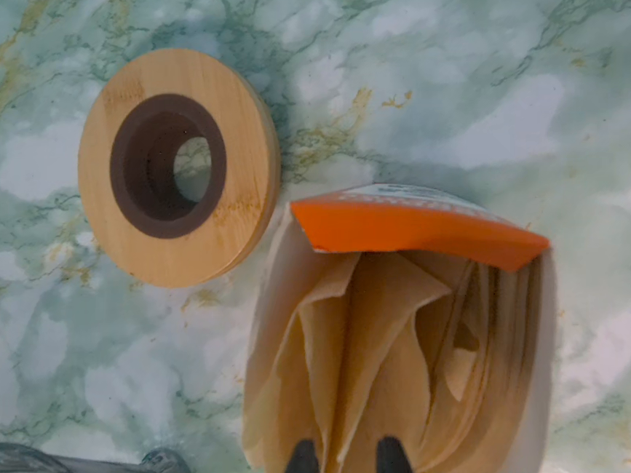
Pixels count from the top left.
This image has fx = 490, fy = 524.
How far off is point (25, 115) from whoever took this picture (inches)? Roughly is fine.
I'd estimate 11 inches.
How far off is point (133, 223) from whoever took this picture (inches)? Roughly is fine.
I'd estimate 9 inches.
How far off is point (153, 79) from whoever took this picture (inches)? Roughly is fine.
I'd estimate 9 inches.
How far off is point (96, 64) from whoever took this picture (inches)? Roughly is fine.
I'd estimate 10 inches.
How far off is point (426, 344) from whoever took this picture (inches)? Roughly is fine.
I'd estimate 5 inches.
How far off is point (57, 12) from whoever took this picture (inches)? Roughly is fine.
I'd estimate 11 inches.
